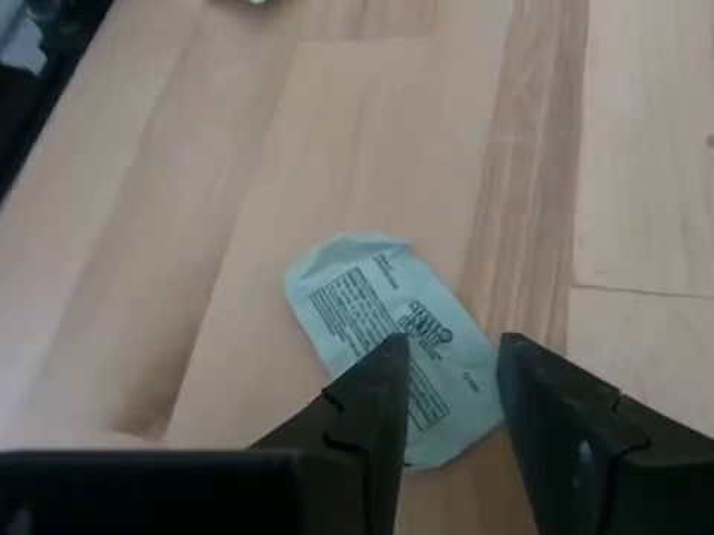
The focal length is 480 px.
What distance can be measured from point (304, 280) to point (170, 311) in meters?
0.04

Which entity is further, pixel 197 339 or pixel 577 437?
pixel 197 339

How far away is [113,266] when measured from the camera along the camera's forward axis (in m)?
0.13

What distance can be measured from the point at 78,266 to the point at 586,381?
127 millimetres

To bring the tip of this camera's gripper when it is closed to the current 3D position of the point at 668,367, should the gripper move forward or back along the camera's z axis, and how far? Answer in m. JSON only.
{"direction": "back", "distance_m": 0.021}

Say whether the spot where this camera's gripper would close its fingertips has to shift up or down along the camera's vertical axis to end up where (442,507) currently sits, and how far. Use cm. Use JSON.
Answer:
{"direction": "down", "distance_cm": 2.7}

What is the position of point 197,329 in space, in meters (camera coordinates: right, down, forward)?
(-0.037, 0.015, 0.118)

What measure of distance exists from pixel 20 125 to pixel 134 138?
42mm

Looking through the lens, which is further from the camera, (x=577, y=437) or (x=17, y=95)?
(x=17, y=95)

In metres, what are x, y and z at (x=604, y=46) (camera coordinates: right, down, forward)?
(0.062, -0.055, 0.114)

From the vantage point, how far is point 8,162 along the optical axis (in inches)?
6.08

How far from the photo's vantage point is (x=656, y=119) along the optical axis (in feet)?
0.34

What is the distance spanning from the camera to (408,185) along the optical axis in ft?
0.38

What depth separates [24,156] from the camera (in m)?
0.15

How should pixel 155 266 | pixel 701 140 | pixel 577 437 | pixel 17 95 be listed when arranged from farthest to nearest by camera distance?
pixel 17 95 → pixel 155 266 → pixel 701 140 → pixel 577 437

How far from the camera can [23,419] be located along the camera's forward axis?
0.12 m

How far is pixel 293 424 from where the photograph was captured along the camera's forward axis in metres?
0.07

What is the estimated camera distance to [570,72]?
114 mm

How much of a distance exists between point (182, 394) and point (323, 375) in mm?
34

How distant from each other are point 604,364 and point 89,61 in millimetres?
172

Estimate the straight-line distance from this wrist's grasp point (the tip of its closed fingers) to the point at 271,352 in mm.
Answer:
41

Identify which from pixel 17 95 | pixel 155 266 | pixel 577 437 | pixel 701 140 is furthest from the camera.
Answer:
pixel 17 95

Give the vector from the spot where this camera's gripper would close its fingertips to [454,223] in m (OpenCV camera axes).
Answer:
(0.000, -0.029, 0.002)

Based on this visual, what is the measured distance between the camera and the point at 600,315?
93mm

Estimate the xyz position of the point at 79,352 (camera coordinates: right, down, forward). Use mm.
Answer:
(-67, 21, 125)

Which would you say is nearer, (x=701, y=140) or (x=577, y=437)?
(x=577, y=437)

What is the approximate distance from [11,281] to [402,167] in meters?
0.11
